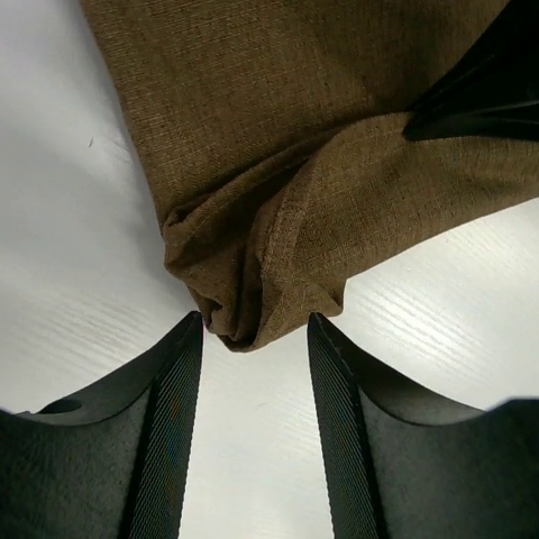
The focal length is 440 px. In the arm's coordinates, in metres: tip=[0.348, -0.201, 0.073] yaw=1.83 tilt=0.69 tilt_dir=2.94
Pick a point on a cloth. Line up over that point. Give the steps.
Cloth: pixel (264, 106)
Spot straight below the gripper: (225, 295)
Error right in the picture ≈ 0.023 m
Error up in the picture ≈ 0.076 m
Picture right, in the arm's axes = (cos(yaw), sin(yaw)) = (cos(1.83), sin(1.83)) = (-0.256, 0.967)
Picture up, in the arm's axes = (-sin(yaw), cos(yaw)) = (-0.967, -0.256)
Move = error right × picture right + error up × picture up = 0.023 × (-0.256, 0.967) + 0.076 × (-0.967, -0.256) = (-0.079, 0.003) m
Goal = tip + move = (0.348, -0.201) + (-0.079, 0.003) = (0.269, -0.198) m
Length of the move = √((-0.079)² + 0.003²) = 0.079 m
Lined up before the move (within 0.02 m)? 0.079 ≥ 0.02, so no
